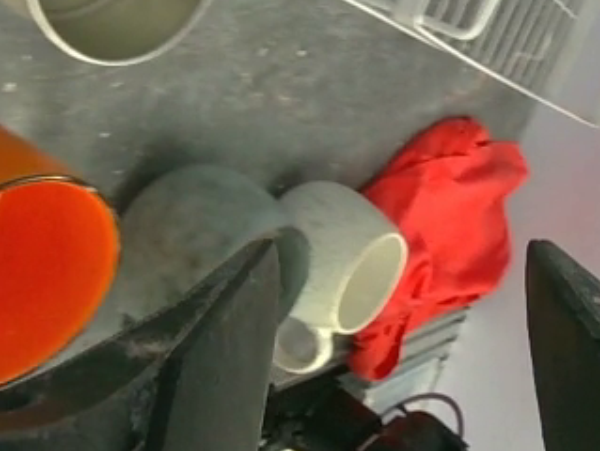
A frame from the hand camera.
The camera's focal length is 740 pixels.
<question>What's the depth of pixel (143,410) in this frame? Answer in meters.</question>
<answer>0.077 m.</answer>
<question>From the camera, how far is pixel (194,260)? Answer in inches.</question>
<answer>14.8 in.</answer>
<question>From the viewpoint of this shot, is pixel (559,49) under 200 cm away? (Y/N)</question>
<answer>Y.</answer>
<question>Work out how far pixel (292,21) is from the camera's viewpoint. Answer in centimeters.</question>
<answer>44.8 cm.</answer>
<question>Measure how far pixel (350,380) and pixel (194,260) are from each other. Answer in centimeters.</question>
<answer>42.4 cm.</answer>
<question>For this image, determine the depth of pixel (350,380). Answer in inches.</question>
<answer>30.0 in.</answer>
